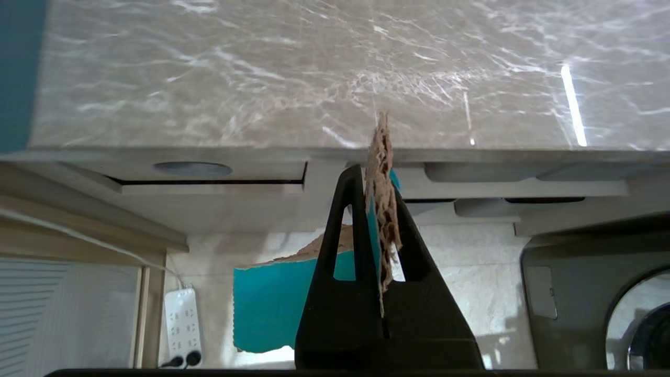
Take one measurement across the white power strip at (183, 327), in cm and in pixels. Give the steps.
Real size ≈ 9.3 cm
Edges: (166, 329), (199, 326)
Apparent size = √((199 − 166)² + (329 − 326)²) = 33 px
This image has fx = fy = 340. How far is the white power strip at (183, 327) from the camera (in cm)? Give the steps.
Distance = focal length × real size / apparent size = 340 × 9.3 / 33 = 95.8 cm
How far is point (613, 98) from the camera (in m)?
0.36
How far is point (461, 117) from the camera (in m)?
0.34
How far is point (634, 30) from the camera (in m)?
0.39
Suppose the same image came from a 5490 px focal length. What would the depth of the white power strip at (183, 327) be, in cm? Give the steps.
Distance = focal length × real size / apparent size = 5490 × 9.3 / 33 = 1547.2 cm
